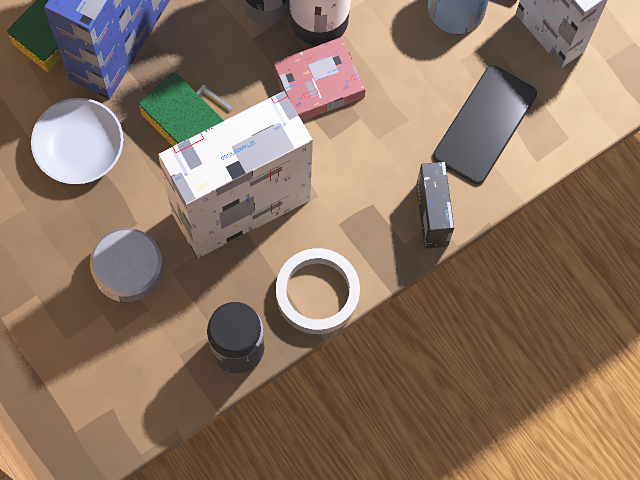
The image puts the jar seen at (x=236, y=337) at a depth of 5.7 ft.
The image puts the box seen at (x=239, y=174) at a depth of 5.6 ft.
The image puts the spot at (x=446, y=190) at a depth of 6.0 ft.
